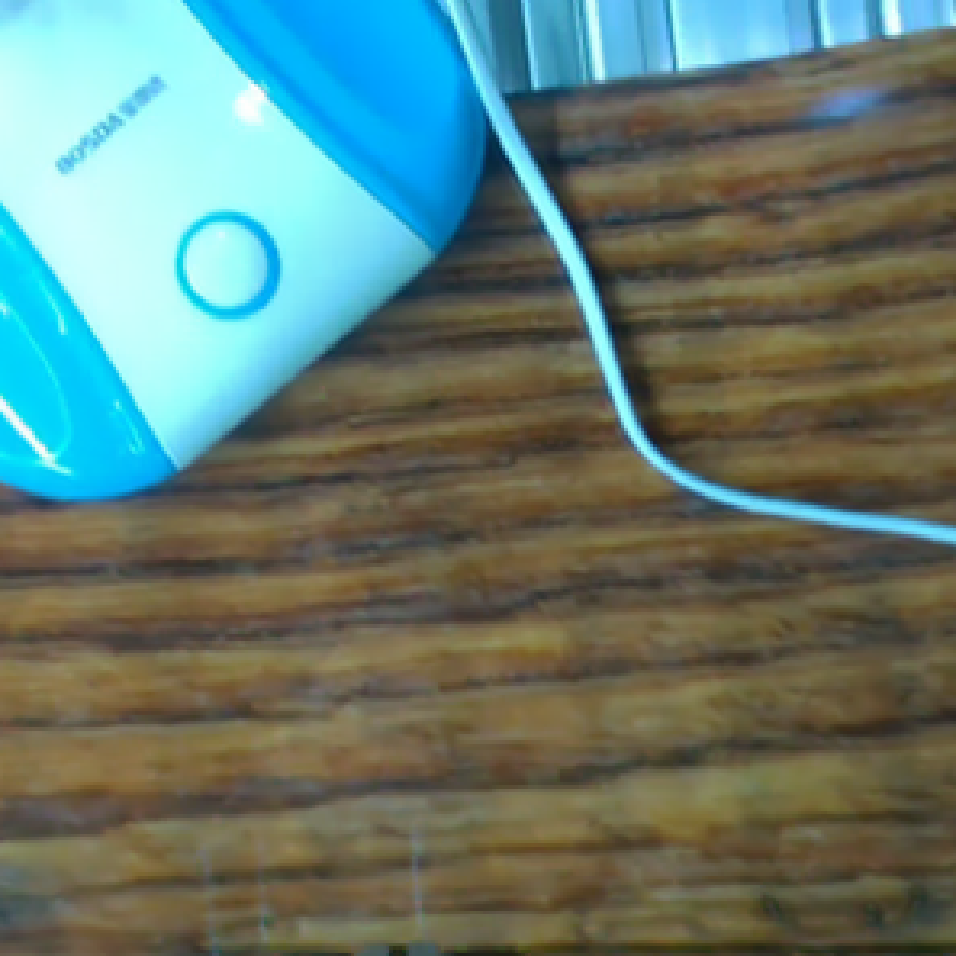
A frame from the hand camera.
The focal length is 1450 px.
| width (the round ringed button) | 1.1 in |
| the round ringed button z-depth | 14.5 in |
